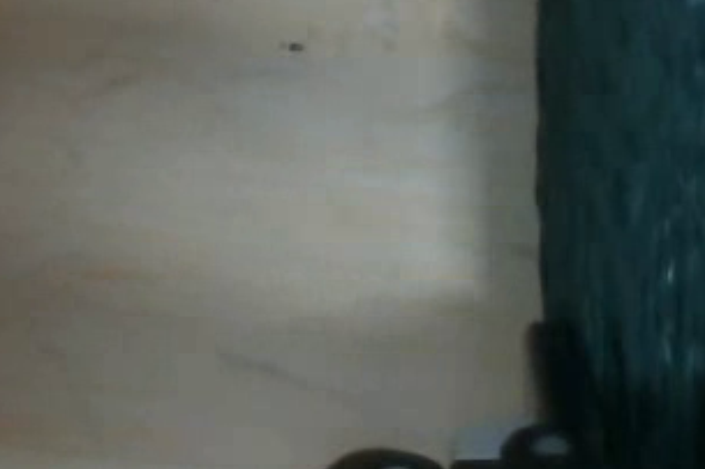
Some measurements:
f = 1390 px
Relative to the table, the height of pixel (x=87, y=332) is 0.0 cm.
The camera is 23.1 cm above the table.
